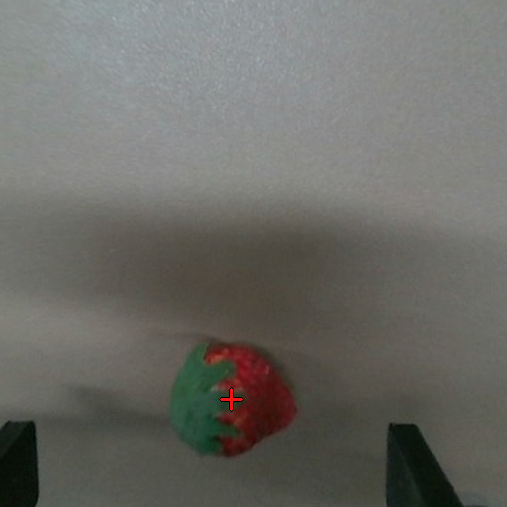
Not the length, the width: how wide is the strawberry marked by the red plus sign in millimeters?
approximately 34 mm
